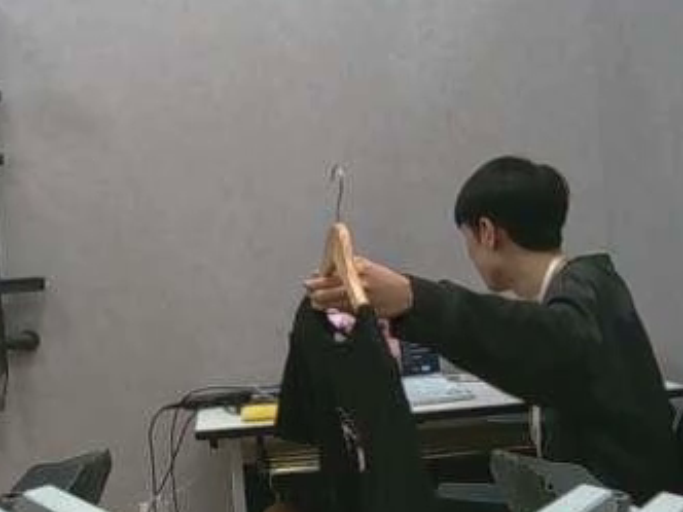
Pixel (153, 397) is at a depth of 233.2 centimeters.
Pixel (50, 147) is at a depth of 229.9 centimeters.
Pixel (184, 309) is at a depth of 234.8 centimeters.
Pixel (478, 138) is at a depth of 247.7 centimeters.
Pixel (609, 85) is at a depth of 243.9 centimeters.
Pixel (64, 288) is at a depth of 229.9 centimeters.
